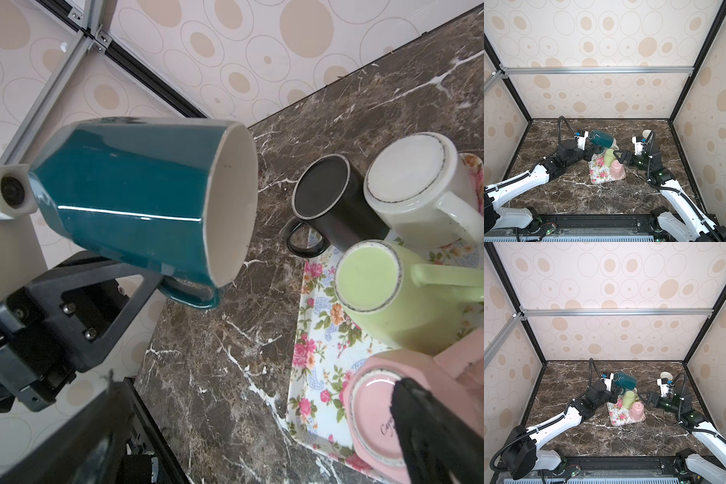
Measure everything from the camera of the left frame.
### Report fingertip-to-tray near column 316, row 377 range. Answer in centimetres.
26 centimetres

